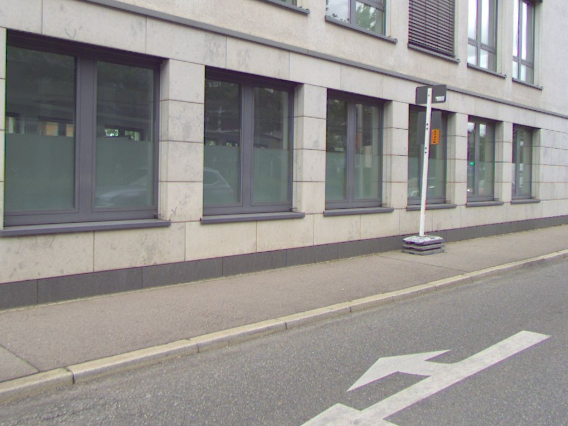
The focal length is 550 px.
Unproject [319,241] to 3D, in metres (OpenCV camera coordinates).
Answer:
(0.55, 0.44, 9.22)

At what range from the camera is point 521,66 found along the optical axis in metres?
16.1

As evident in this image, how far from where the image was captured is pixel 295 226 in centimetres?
876

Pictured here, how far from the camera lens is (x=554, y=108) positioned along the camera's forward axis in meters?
17.5

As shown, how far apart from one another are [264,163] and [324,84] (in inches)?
68.4

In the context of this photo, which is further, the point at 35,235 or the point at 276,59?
the point at 276,59

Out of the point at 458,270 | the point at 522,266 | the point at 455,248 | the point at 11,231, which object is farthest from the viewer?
the point at 455,248

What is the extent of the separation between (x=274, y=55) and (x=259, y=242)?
2.67 m

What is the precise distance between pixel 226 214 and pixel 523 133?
1155cm

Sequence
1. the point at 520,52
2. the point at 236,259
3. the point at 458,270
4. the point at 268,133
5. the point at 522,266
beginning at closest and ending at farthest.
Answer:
the point at 236,259 → the point at 268,133 → the point at 458,270 → the point at 522,266 → the point at 520,52

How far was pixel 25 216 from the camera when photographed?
18.3ft

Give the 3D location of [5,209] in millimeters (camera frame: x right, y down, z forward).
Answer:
(-2885, -21, 5391)

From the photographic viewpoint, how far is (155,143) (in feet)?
22.4

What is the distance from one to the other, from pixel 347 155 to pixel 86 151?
517 centimetres

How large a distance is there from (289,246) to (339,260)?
40.9 inches

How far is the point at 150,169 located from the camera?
6.94 meters

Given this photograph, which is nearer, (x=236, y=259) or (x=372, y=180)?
(x=236, y=259)

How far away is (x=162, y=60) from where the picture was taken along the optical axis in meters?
6.80

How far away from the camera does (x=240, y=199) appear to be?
26.6ft

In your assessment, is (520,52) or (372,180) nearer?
(372,180)

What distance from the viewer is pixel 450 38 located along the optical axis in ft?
41.5

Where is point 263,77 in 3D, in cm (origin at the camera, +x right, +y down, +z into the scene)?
(-32, -196, 823)

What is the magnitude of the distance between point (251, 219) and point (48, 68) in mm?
3985
